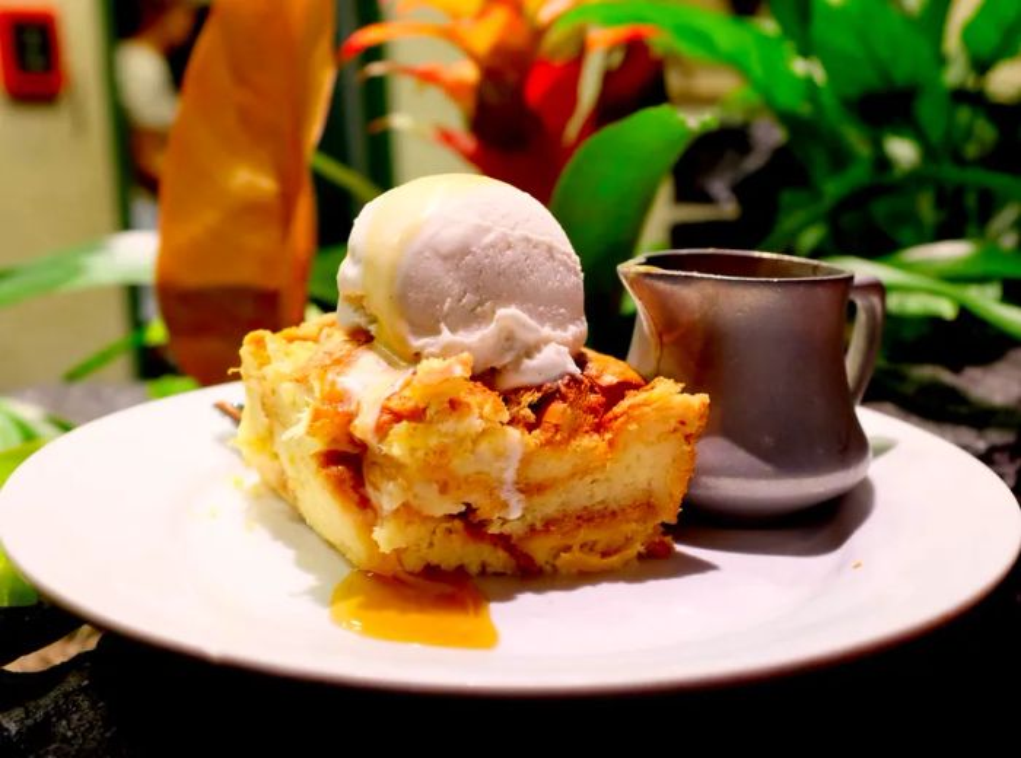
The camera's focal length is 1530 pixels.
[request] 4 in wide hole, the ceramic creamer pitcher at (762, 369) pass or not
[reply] Yes.
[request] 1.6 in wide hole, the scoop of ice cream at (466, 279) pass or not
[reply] No.
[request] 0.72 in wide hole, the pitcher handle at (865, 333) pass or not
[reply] Yes.
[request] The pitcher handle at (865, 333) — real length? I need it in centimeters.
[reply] I'd put the pitcher handle at (865, 333) at 3.5 cm.
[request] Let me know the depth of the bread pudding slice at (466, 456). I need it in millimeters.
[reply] About 364 mm.
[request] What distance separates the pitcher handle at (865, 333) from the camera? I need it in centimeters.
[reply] It's 42.5 cm away.
